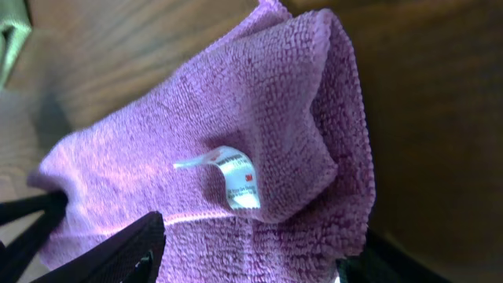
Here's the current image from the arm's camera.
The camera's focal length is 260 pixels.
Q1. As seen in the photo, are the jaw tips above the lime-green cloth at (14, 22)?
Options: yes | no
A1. no

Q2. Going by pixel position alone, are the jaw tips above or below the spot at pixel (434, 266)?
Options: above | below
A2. above

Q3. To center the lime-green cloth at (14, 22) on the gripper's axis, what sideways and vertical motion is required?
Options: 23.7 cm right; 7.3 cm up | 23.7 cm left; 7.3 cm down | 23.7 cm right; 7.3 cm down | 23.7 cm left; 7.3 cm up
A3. 23.7 cm left; 7.3 cm up

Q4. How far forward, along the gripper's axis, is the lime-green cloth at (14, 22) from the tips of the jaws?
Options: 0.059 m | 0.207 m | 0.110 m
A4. 0.207 m

